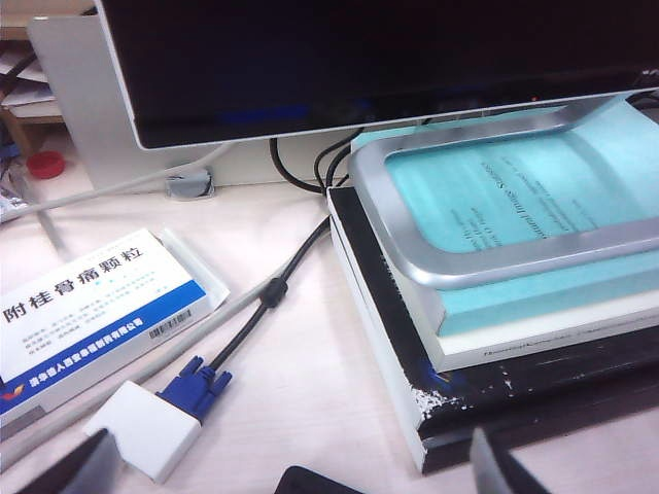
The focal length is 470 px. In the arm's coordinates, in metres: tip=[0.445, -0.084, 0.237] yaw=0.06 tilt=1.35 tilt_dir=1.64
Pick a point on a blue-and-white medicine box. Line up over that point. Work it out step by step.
Blue-and-white medicine box: pixel (88, 324)
Going straight down, the gripper lands: below the image
Offset right in the image ≈ -0.171 m
Offset up in the image ≈ 0.164 m
Image right, in the arm's axes = (cos(yaw), sin(yaw)) = (cos(0.06), sin(0.06)) = (0.998, 0.060)
Image up, in the arm's axes = (-sin(yaw), cos(yaw)) = (-0.060, 0.998)
Move = offset right × image right + offset up × image up = -0.171 × (0.998, 0.060) + 0.164 × (-0.060, 0.998) = (-0.180, 0.153) m
Goal = tip + move = (0.445, -0.084) + (-0.180, 0.153) = (0.265, 0.069) m
Distance to move = √((-0.180)² + 0.153²) = 0.236 m
Already lined up (within 0.02 m)? 0.236 ≥ 0.02, so no
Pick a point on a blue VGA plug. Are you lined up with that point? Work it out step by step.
Blue VGA plug: pixel (193, 387)
Going straight down, the gripper lands: below the image
Offset right in the image ≈ -0.089 m
Offset up in the image ≈ 0.123 m
Image right, in the arm's axes = (cos(yaw), sin(yaw)) = (cos(0.06), sin(0.06)) = (0.998, 0.060)
Image up, in the arm's axes = (-sin(yaw), cos(yaw)) = (-0.060, 0.998)
Move = offset right × image right + offset up × image up = -0.089 × (0.998, 0.060) + 0.123 × (-0.060, 0.998) = (-0.096, 0.117) m
Goal = tip + move = (0.445, -0.084) + (-0.096, 0.117) = (0.349, 0.033) m
Distance to move = √((-0.096)² + 0.117²) = 0.151 m
Lined up (within 0.02 m)? 0.151 ≥ 0.02, so no
